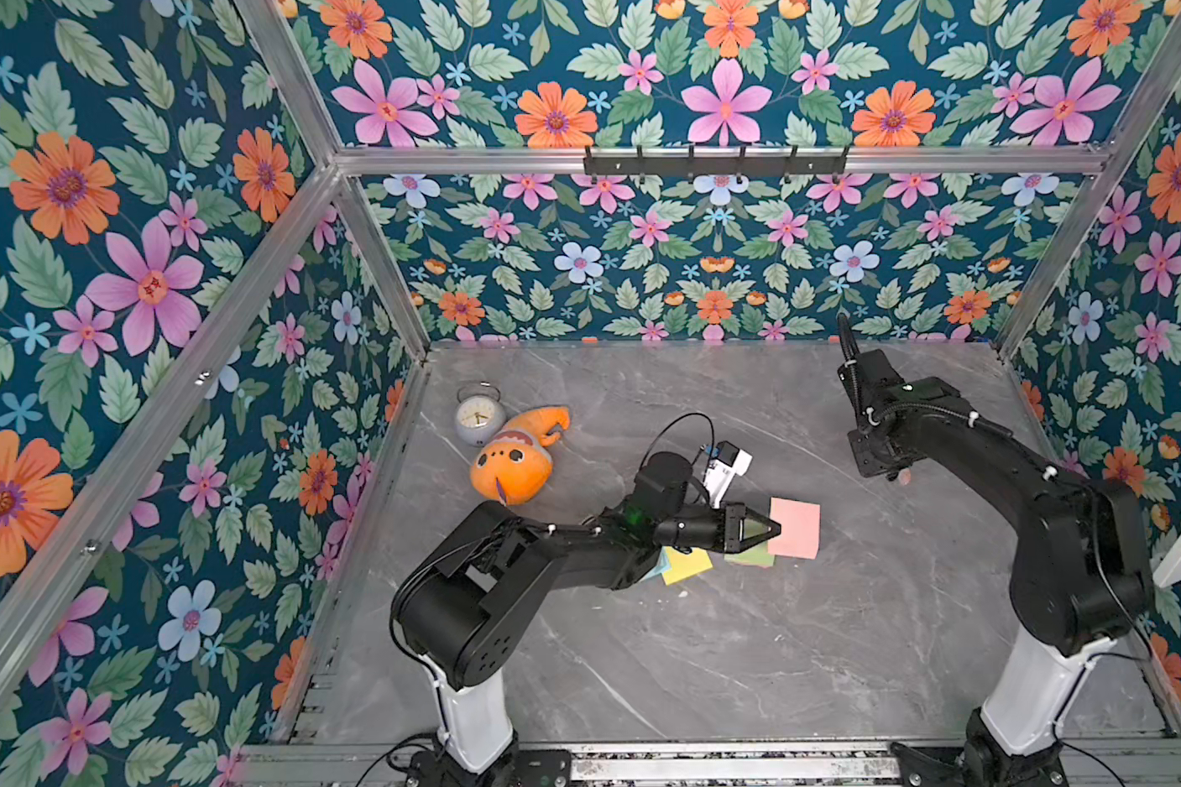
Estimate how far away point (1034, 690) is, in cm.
57.9
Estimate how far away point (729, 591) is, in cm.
91.0
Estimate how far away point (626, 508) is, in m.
0.753
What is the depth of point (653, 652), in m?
0.860
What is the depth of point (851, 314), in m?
1.214
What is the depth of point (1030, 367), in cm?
120.5
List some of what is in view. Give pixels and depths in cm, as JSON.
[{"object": "small white alarm clock", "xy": [479, 411], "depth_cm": 106.9}]
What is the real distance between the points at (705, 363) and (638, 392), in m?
0.146
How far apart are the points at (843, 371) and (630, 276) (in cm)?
50.5
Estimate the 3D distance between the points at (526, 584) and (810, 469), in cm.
64.7
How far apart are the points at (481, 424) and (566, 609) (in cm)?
35.2
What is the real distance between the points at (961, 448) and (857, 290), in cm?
62.3
